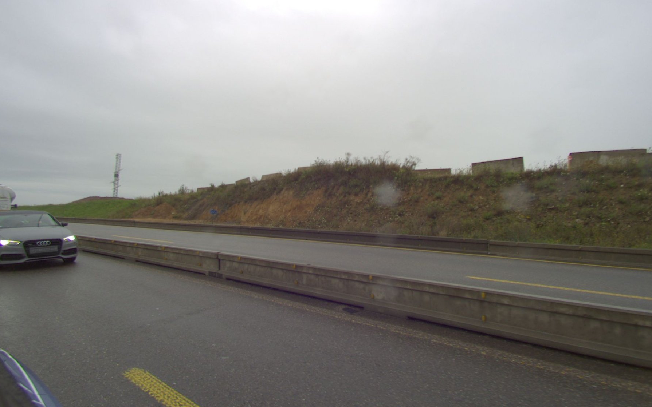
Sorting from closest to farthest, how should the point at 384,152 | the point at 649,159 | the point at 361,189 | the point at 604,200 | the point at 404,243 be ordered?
1. the point at 404,243
2. the point at 604,200
3. the point at 649,159
4. the point at 361,189
5. the point at 384,152

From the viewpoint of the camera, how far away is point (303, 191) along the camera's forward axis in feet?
84.6

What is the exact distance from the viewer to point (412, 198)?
20.0 meters

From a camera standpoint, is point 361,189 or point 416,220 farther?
point 361,189

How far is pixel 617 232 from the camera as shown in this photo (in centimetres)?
1382

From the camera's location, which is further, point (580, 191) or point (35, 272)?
point (580, 191)

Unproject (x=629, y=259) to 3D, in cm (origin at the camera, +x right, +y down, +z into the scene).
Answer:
(743, 133, 914)

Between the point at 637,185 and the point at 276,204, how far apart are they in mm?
21245

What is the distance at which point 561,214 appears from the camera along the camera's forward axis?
15469 mm

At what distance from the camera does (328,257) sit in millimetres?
10490

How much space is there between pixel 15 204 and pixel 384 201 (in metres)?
40.3

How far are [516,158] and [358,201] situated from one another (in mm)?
12043

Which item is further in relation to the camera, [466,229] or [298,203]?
[298,203]

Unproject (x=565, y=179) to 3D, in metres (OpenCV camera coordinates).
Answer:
(11.00, -1.10, 17.04)

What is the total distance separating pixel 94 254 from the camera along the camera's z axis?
1154cm

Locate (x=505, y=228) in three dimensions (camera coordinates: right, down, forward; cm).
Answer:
(671, 91, 1384)

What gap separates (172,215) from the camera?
38.3m

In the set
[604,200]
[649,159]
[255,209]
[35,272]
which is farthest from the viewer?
[255,209]

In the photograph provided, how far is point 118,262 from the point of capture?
976 centimetres

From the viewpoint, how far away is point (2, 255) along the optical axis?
8935 mm

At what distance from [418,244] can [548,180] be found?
8.73 metres

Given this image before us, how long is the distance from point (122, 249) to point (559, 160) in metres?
18.7

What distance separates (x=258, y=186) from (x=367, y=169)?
12.8 m
